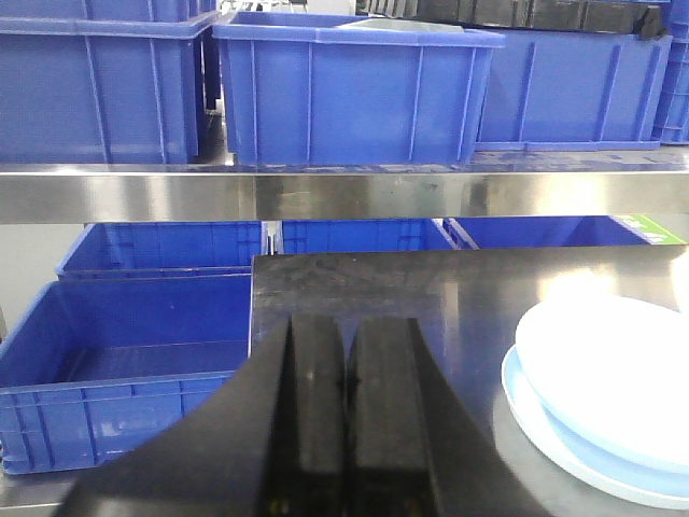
the steel shelf at 323,194 z distance from camera: 62.1 cm
spatial distance the spot at pixel 264,232 to the steel shelf at 323,194: 76.9 cm
the spot at pixel 405,267 z-depth: 62.9 cm
the spot at pixel 148,279 observed depth: 107.3 cm
the spot at pixel 126,79 camera range: 58.9 cm
lens-to-spot at pixel 478,409 distance: 41.6 cm
